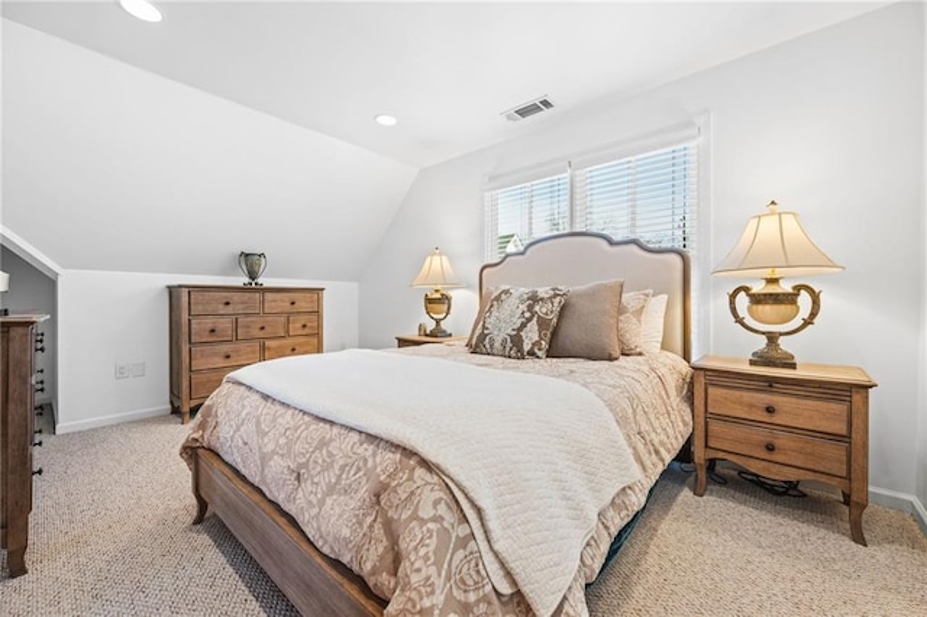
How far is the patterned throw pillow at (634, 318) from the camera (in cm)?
226.0
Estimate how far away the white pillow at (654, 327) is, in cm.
234.6
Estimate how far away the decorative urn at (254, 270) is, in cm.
368.6
